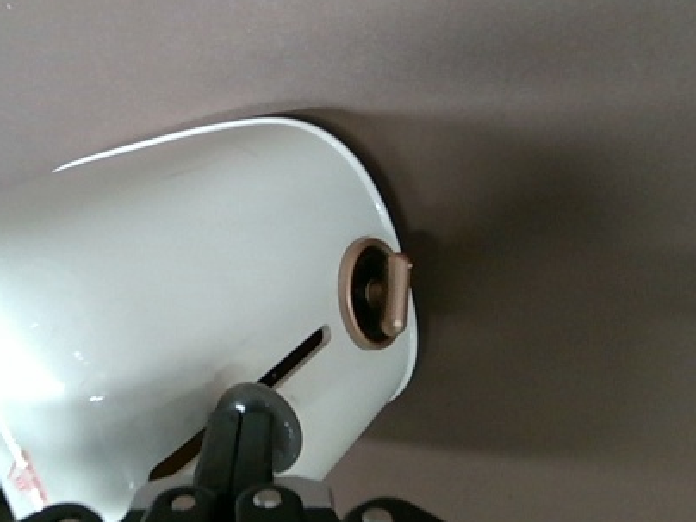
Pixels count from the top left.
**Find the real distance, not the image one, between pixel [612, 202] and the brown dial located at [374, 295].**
Around 85mm, point to point.

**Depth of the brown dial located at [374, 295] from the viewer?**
Around 237mm.

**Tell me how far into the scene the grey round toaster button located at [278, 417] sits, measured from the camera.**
Roughly 157mm from the viewpoint.

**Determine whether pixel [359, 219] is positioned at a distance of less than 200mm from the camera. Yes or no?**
no

